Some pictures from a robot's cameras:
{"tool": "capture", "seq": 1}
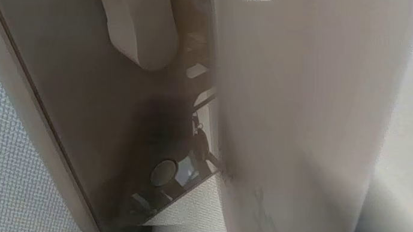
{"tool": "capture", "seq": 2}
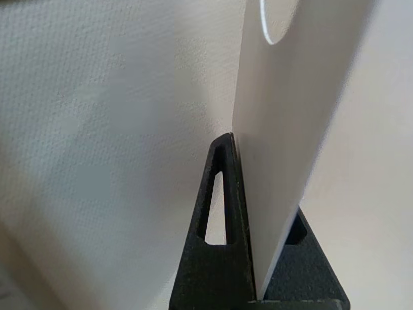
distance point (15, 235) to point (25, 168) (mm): 30
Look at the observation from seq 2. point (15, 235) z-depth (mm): 135
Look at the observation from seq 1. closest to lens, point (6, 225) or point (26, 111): point (26, 111)
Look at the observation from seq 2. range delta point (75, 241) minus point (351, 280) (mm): -249
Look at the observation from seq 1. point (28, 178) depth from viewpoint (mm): 150
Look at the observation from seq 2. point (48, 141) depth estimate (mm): 127
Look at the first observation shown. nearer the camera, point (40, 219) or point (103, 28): point (103, 28)
